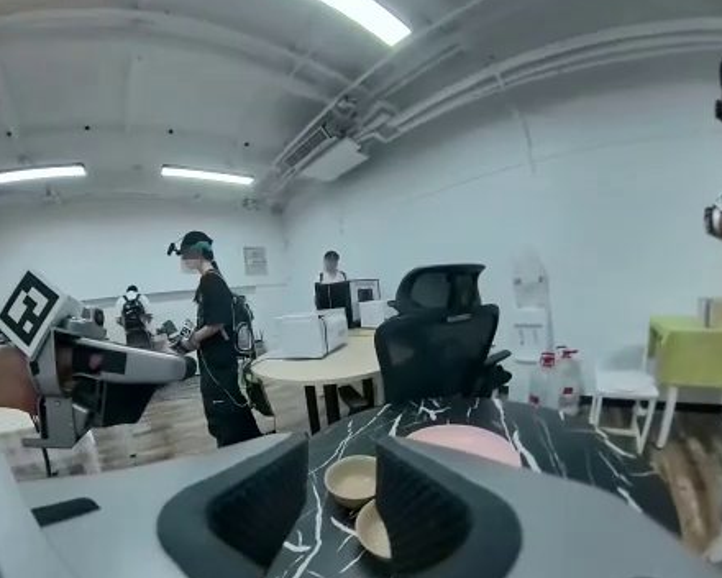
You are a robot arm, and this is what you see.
> Guess how far the spot at (x=493, y=215) is from the lens. (Unit: m)
2.22
> camera to the spot at (x=215, y=250) distance pls
(Unit: m)
4.07
> Could you check if the spot at (x=332, y=120) is closer to the camera than 7 m?
yes
